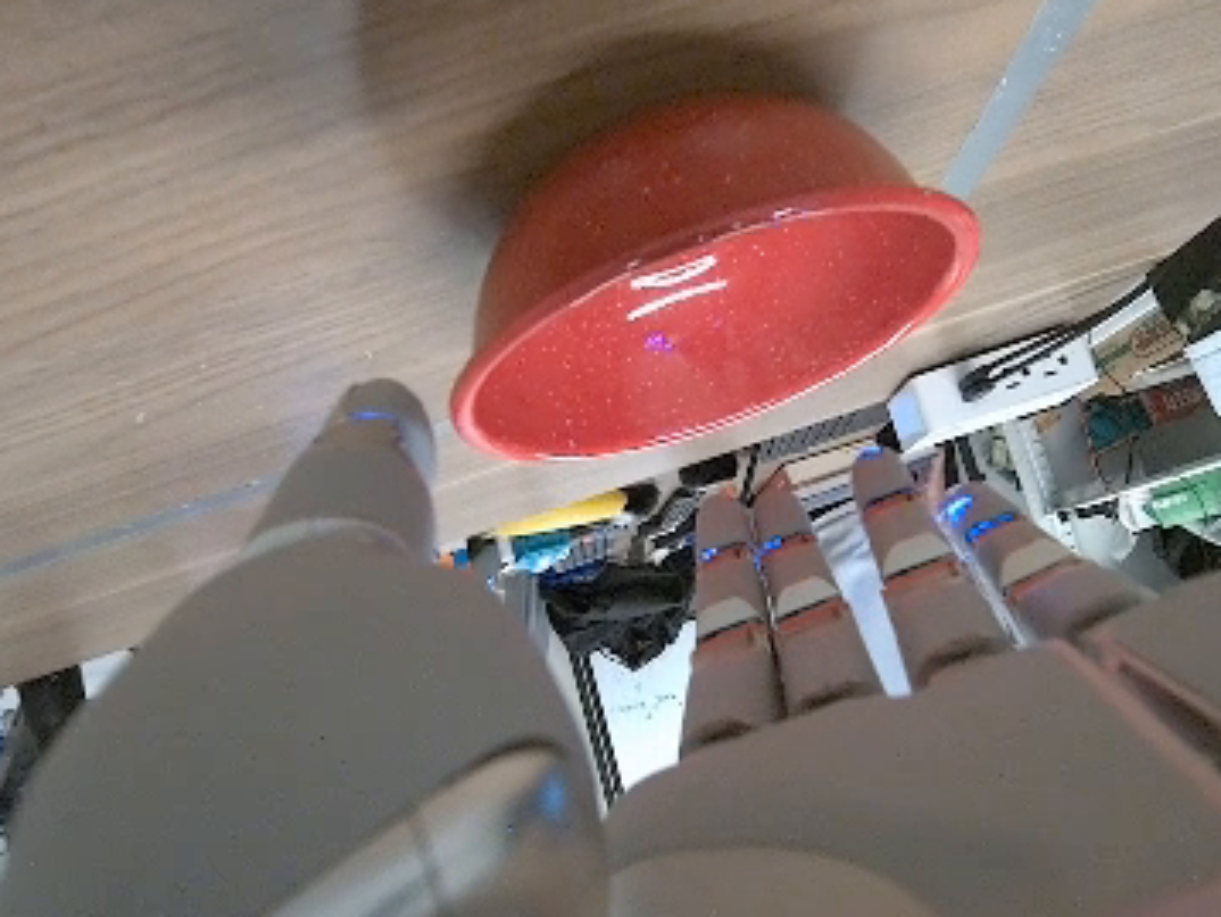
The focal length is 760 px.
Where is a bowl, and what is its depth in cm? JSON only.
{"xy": [714, 277], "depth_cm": 28.7}
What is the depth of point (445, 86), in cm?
17.2
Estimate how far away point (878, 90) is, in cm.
22.4
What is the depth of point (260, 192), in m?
0.18
